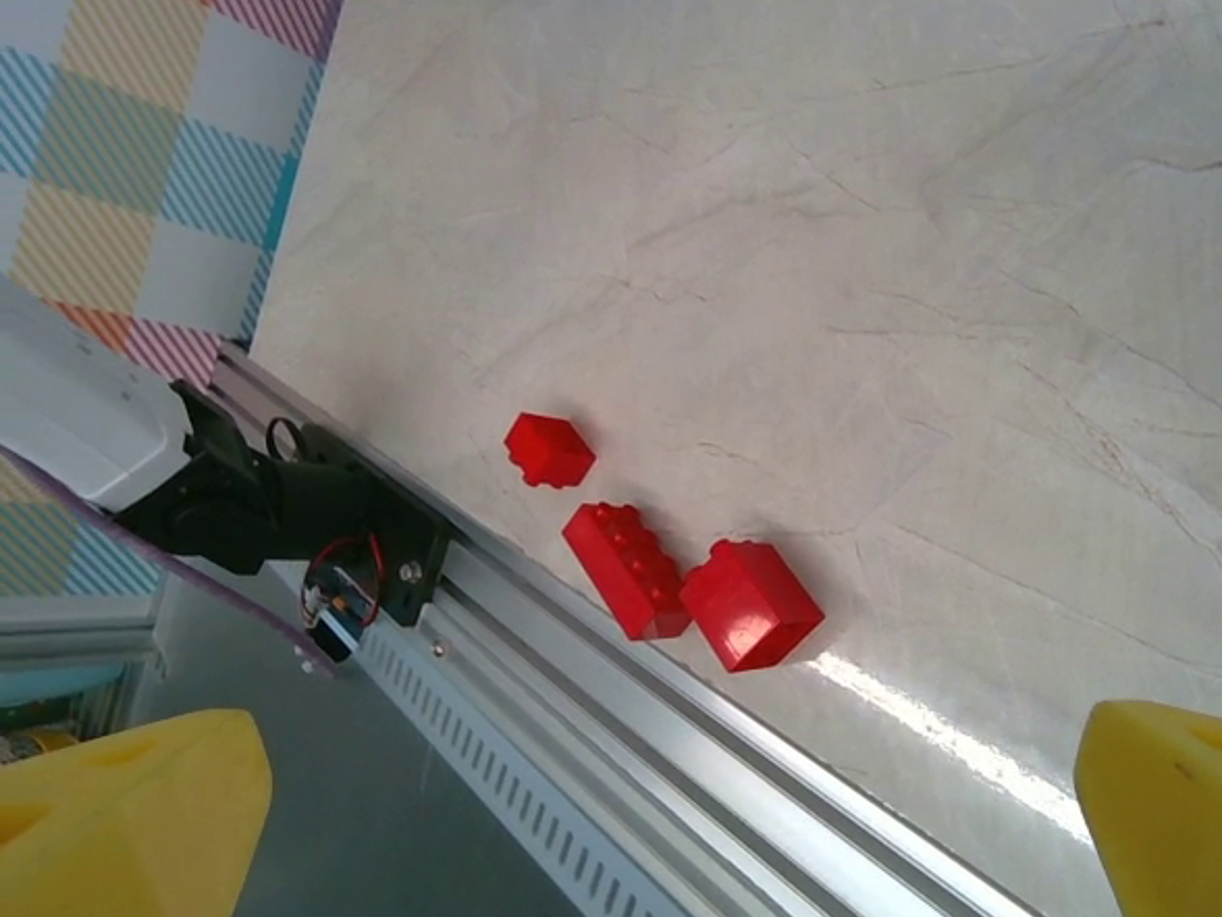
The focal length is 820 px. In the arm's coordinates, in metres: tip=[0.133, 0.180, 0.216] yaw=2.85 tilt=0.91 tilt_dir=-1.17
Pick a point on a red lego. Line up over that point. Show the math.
Red lego: pixel (634, 577)
Spot straight below the gripper: (1093, 650)
Error right in the image ≈ -0.166 m
Error up in the image ≈ 0.027 m
Image right, in the arm's axes = (cos(yaw), sin(yaw)) = (cos(2.85), sin(2.85)) = (-0.958, 0.287)
Image up, in the arm's axes = (-sin(yaw), cos(yaw)) = (-0.287, -0.958)
Move = error right * image right + error up * image up = -0.166 * (-0.958, 0.287) + 0.027 * (-0.287, -0.958) = (0.151, -0.074) m
Target = tip + move = (0.133, 0.180) + (0.151, -0.074) = (0.284, 0.106) m
Distance to move = sqrt(0.151^2 + (-0.074)^2) = 0.168 m
Lined up to begin with (within 0.02 m)? 0.168 >= 0.02, so no
